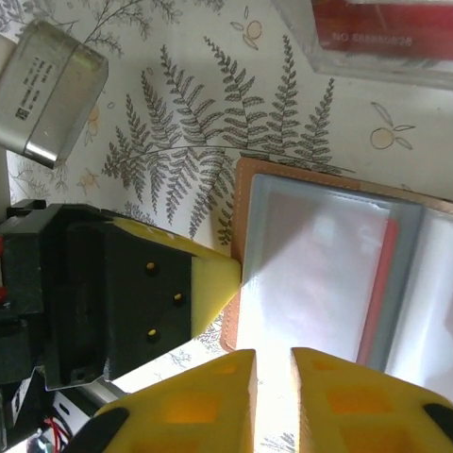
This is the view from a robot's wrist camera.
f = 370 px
Query: Please, the length of the silver-grey box? A rough figure will do.
Result: Roughly 4 cm at its longest.
Query: Give the 3D distance separating the silver-grey box at (41, 94) and the card at (380, 283). A rough figure will do.
Result: roughly 13 cm
Query: Give the depth of the silver-grey box relative to the camera. A rough figure will do.
Result: Looks like 12 cm.
